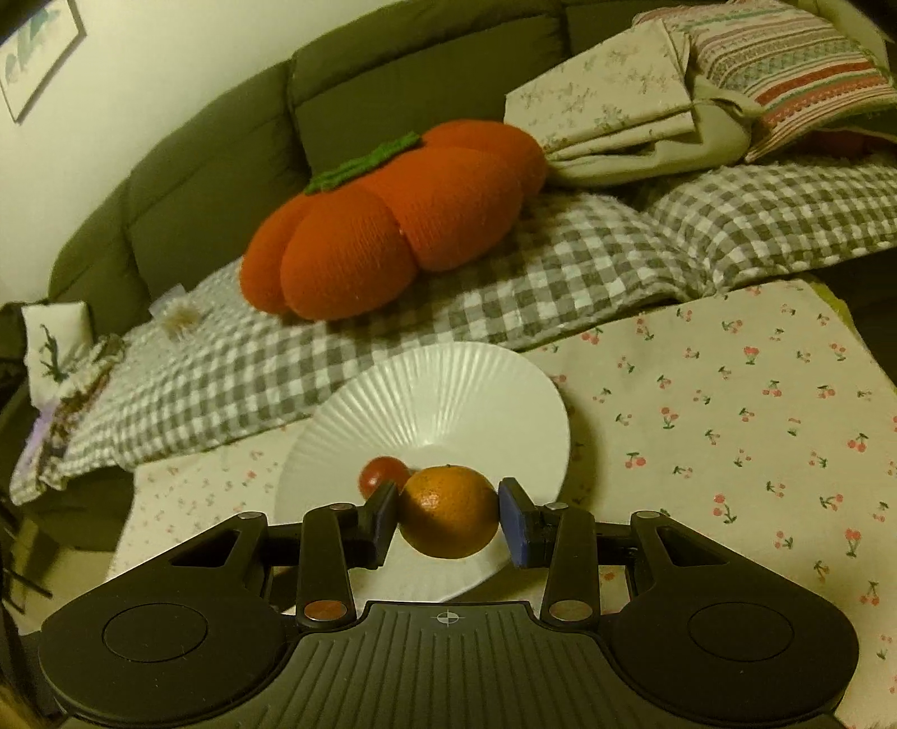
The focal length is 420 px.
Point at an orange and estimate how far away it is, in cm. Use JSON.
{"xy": [449, 511], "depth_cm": 12.0}
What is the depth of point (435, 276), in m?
0.390
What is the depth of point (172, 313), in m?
0.560
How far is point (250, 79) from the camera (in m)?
0.719
